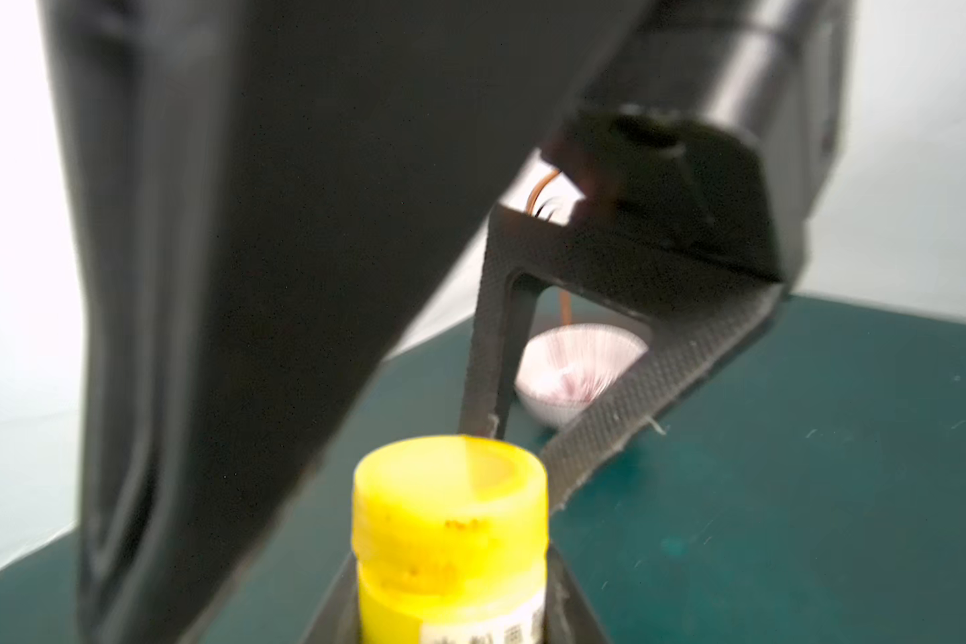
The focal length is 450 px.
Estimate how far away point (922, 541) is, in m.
0.252
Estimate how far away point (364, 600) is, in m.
0.074
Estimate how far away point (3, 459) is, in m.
0.377
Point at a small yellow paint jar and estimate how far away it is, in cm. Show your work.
Pixel: (450, 495)
Endpoints: (358, 583), (545, 583)
Apparent size = 545 - 358 = 187 px
True size ≈ 3.1 cm
Depth = focal length × true size / apparent size = 450 × 3.1 / 187 = 7.5 cm
